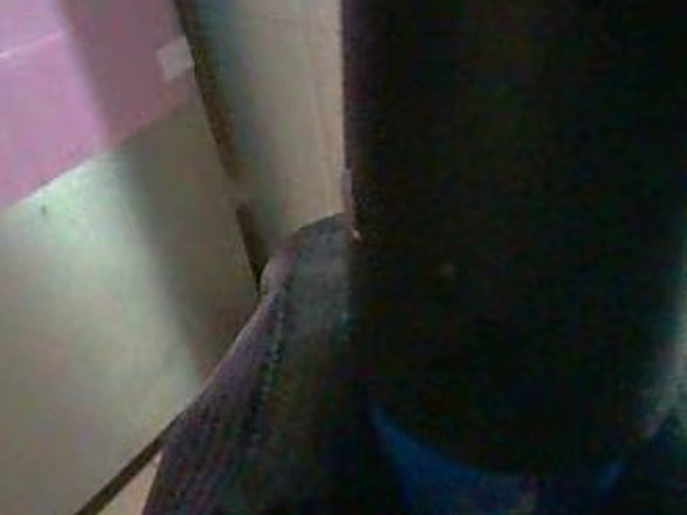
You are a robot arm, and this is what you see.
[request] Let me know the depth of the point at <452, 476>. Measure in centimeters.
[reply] 6
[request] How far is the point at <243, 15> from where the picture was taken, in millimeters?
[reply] 931
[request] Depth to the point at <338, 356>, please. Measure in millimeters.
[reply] 67
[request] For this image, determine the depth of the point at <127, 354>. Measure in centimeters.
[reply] 93
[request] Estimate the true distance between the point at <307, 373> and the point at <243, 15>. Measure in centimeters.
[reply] 92
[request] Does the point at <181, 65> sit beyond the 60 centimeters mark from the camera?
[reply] Yes.
